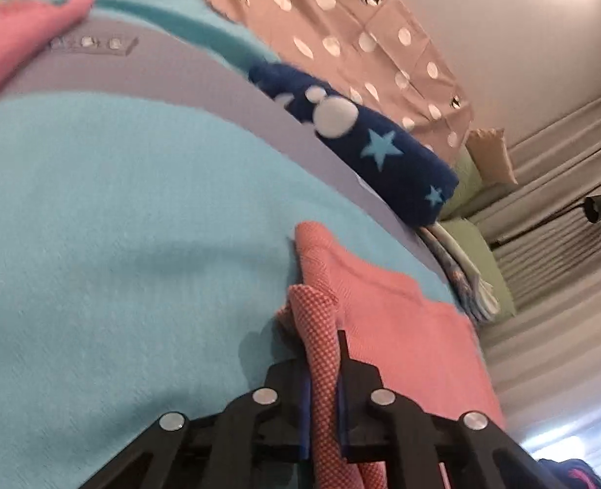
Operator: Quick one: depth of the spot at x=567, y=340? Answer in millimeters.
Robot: 937
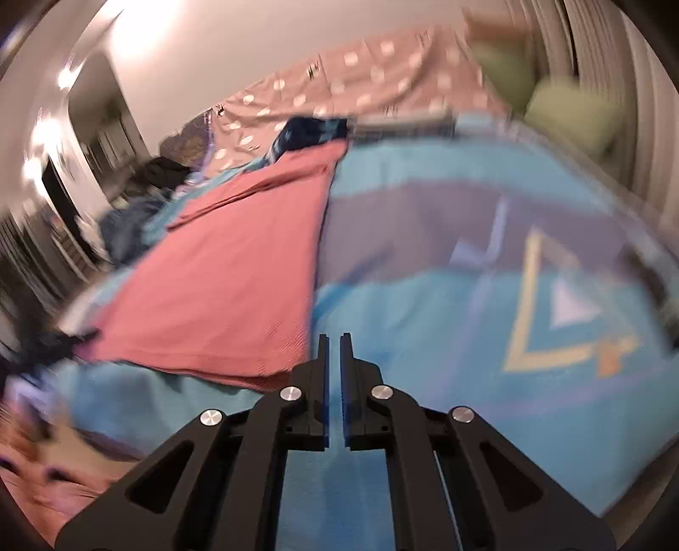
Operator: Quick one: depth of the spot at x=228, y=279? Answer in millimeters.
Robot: 237
